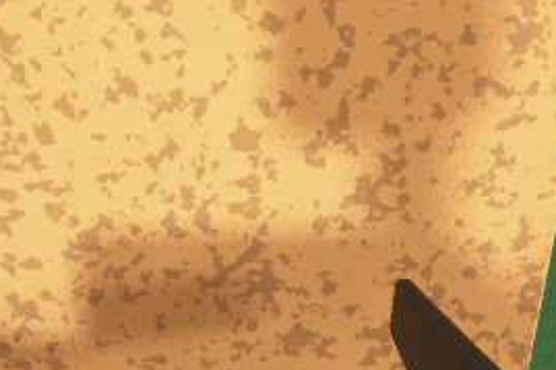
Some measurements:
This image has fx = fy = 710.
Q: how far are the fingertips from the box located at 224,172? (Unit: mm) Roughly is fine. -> 25
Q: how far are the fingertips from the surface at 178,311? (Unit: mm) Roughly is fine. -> 10
